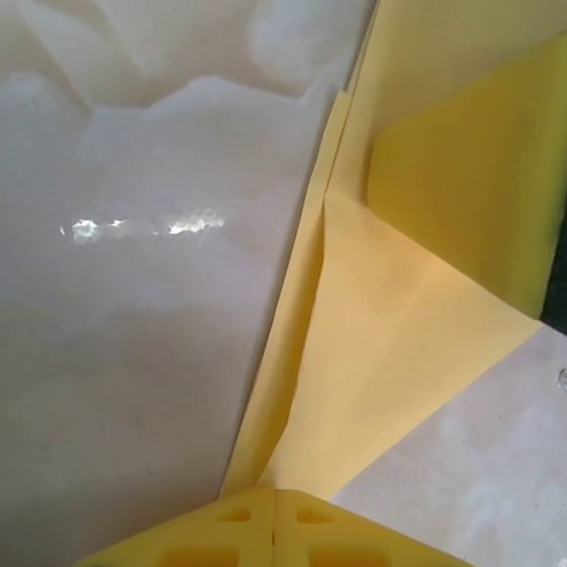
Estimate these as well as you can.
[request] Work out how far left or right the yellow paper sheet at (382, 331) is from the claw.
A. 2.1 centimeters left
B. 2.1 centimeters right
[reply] B
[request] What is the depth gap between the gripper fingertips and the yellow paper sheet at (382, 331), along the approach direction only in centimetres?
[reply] 2.3 centimeters.
